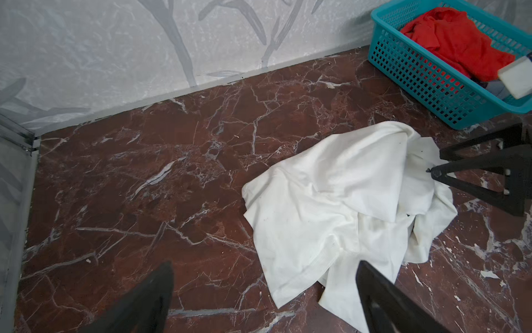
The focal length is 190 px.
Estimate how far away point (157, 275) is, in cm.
8.3
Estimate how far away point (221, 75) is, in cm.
50.9
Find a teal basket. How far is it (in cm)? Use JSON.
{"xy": [457, 100], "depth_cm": 38.9}
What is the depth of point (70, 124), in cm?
41.9
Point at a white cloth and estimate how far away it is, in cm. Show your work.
Location: (335, 205)
Opposite edges: (261, 263), (452, 198)
Size in pixels = sqrt((452 - 261)^2 + (263 - 198)^2) = 202 px
Real size: about 33.6 cm
Distance = focal length * real size / size in pixels = 190 * 33.6 / 202 = 31.6 cm
